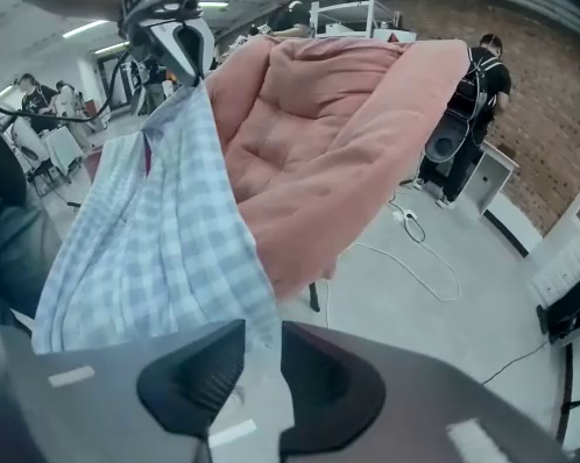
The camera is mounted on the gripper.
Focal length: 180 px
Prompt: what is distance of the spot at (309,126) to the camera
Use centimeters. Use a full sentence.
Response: Relative to the camera, the spot at (309,126) sits at a depth of 38 centimeters.

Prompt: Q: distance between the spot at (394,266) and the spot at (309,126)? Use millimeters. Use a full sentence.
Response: The vector from the spot at (394,266) to the spot at (309,126) has a length of 871 millimeters.

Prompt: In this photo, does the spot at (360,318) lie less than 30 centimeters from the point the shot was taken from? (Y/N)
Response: N

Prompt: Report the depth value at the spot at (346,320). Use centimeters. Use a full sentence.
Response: From the lens, the spot at (346,320) is about 69 centimeters away.

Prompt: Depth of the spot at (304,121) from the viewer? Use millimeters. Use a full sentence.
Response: Seen from the camera, the spot at (304,121) lies at a depth of 398 millimeters.

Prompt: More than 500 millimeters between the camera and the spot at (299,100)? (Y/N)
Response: N

